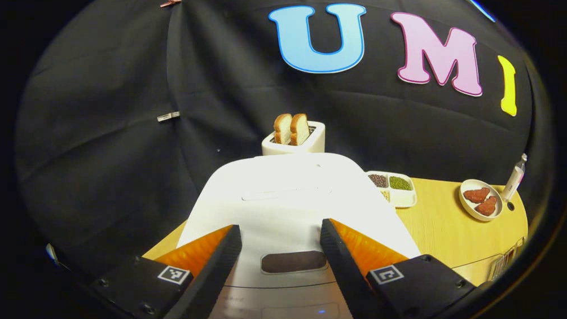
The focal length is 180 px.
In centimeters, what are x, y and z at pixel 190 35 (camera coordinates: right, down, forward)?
(-39.4, -59.7, 51.7)

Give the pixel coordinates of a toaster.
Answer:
[294,142]

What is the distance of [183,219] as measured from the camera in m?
0.811

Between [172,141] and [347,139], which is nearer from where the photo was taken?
[347,139]

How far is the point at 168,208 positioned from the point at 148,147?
353mm

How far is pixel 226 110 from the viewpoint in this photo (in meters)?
0.675

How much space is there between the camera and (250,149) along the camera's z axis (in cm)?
74.8

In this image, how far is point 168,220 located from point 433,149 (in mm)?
1193

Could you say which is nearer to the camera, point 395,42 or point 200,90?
point 395,42

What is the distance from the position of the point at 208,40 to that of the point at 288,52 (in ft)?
1.131

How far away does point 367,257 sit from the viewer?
8.7cm

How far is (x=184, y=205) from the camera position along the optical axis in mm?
814

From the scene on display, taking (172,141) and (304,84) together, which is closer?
(304,84)

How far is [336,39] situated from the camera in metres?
0.416

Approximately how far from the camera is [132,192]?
55.3cm

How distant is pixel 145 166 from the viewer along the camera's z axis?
608 millimetres

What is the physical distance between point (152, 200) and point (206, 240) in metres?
0.769

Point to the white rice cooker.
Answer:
[284,202]

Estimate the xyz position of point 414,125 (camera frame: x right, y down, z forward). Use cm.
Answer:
(41.9, -12.1, 45.5)
